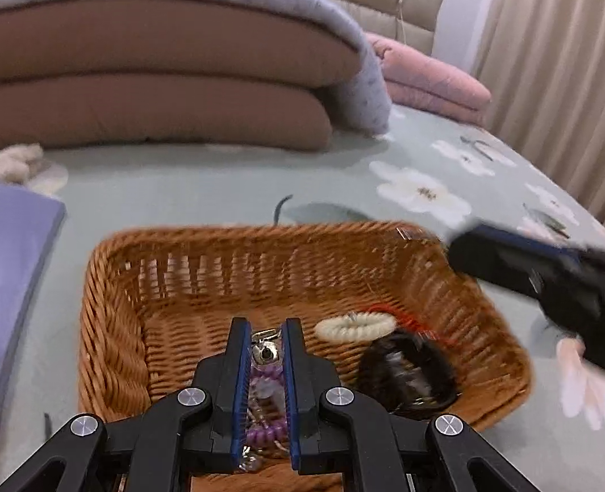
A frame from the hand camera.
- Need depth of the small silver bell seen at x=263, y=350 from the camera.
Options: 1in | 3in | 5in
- 5in
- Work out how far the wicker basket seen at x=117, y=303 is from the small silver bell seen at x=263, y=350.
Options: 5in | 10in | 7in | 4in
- 5in
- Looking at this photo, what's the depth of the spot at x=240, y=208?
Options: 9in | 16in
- 16in
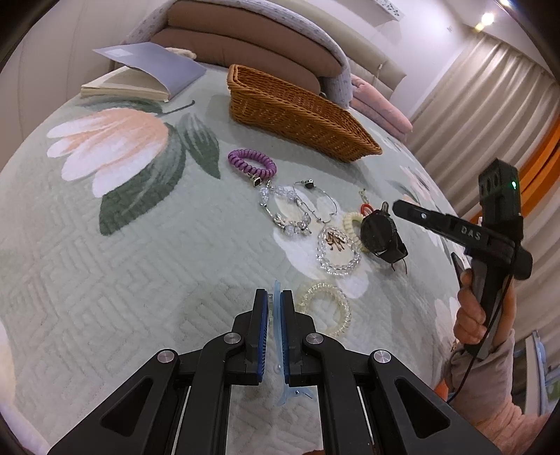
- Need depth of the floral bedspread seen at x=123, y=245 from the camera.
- 5in
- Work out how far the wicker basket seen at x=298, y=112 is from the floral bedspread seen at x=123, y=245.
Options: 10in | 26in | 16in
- 10in
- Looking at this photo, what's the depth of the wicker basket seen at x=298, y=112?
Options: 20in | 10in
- 10in
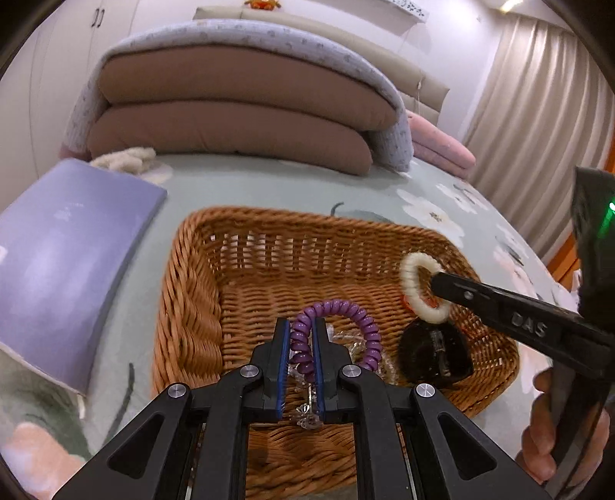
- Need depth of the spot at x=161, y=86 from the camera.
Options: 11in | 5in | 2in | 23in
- 11in
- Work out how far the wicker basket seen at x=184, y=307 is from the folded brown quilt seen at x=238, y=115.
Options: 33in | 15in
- 15in
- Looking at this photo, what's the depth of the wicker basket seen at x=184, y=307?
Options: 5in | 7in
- 5in
